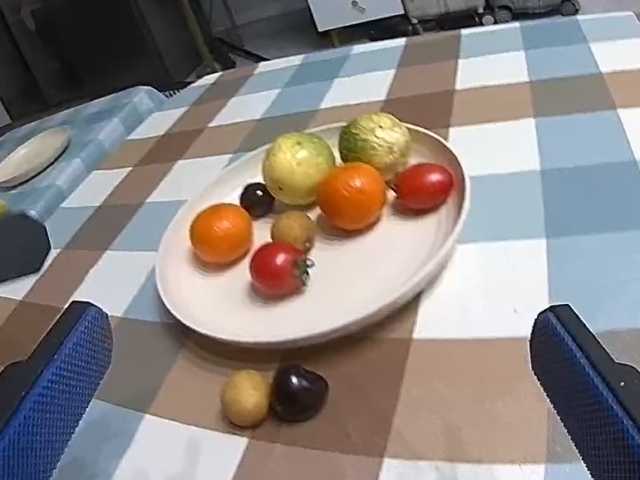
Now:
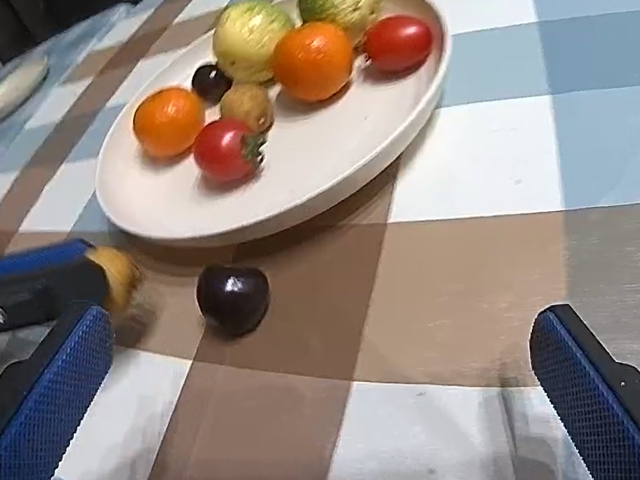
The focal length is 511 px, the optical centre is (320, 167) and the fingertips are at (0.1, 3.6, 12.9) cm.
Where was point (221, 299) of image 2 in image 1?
[288, 392]
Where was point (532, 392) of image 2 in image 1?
[525, 471]
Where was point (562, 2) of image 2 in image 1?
[562, 150]
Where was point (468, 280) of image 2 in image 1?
[476, 386]
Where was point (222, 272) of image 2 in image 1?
[286, 372]
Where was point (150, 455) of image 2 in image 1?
out of view
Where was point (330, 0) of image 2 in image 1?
[369, 143]
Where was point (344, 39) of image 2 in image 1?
[379, 179]
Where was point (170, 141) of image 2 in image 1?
[223, 251]
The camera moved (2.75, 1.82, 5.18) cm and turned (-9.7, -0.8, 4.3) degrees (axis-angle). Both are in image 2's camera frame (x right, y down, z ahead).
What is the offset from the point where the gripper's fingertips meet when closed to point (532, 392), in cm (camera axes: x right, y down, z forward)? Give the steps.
Same point in image 1: (525, 471)
Lens distortion: too large to triangulate
Estimated depth ≈ 13.0 cm
Right of the camera ≈ 6.2 cm
Down from the camera ≈ 6.6 cm
Offset = (right, down, depth) − fingertips = (6.2, 6.6, 13.0) − (0.1, 3.6, 12.9) = (6.1, 3.0, 0.1) cm
If I closed now, would that point be between the fingertips? no
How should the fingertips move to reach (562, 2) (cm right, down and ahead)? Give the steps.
Same point in image 1: (562, 150)
Lens distortion: too large to triangulate
Estimated depth ≈ 26.2 cm
Right of the camera ≈ 14.1 cm
Down from the camera ≈ -9.6 cm
Offset = (right, down, depth) − fingertips = (14.1, -9.6, 26.2) − (0.1, 3.6, 12.9) = (14.0, -13.2, 13.3) cm
If I closed now, would that point be between the fingertips? no
